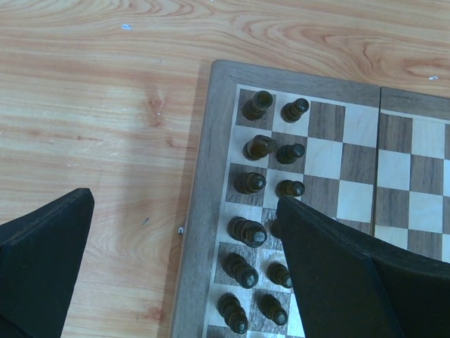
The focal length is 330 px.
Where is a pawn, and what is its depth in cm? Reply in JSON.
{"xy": [297, 107], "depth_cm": 23.9}
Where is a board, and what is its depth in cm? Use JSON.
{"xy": [343, 164], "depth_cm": 26.0}
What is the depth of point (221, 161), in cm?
25.5
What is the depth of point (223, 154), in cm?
25.6
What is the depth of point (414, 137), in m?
0.267
